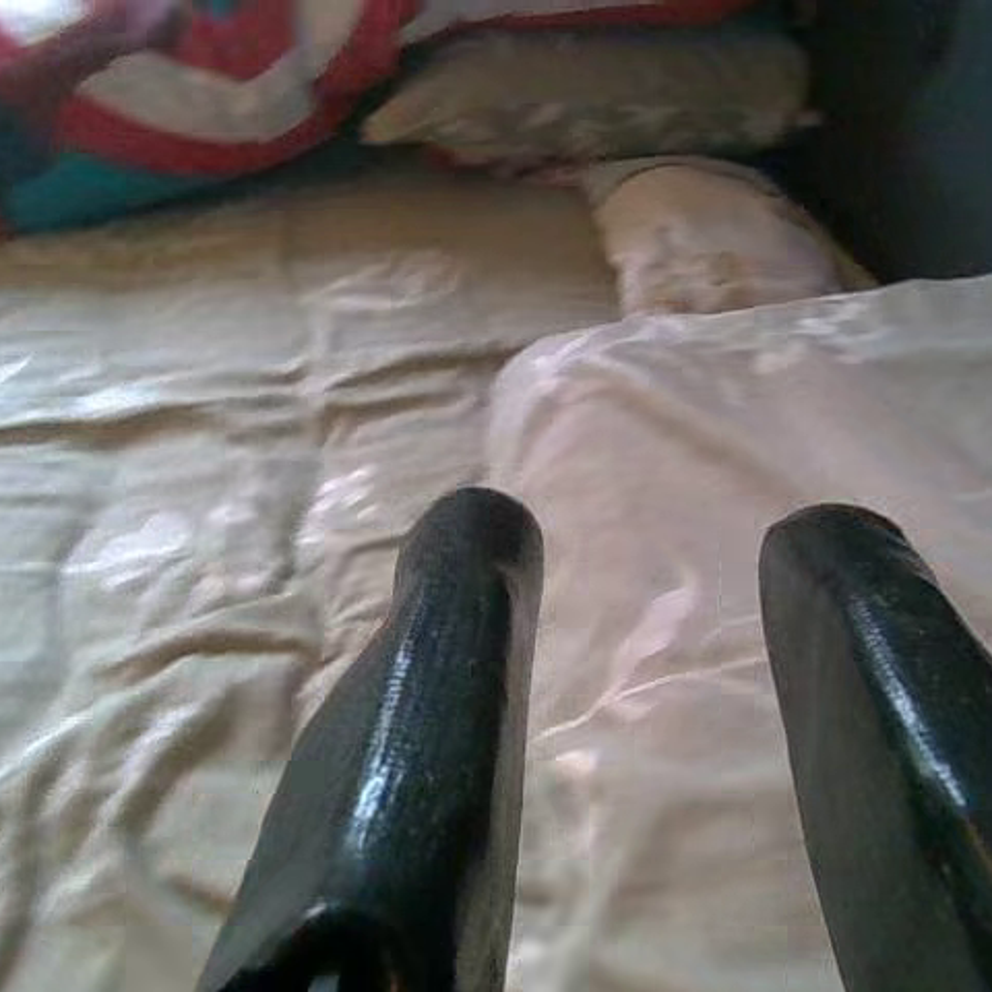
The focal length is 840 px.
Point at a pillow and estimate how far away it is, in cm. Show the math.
Pixel: (499, 98)
Edge pixels: (388, 103), (805, 89)
Size in the image = √((805 - 388)² + (103 - 89)²) = 417 px
Real size ≈ 40.9 cm
Depth = focal length × real size / size in the image = 840 × 40.9 / 417 = 82.4 cm
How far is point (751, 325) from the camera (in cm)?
49.3
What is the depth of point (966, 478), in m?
0.404
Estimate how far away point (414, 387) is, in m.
0.645
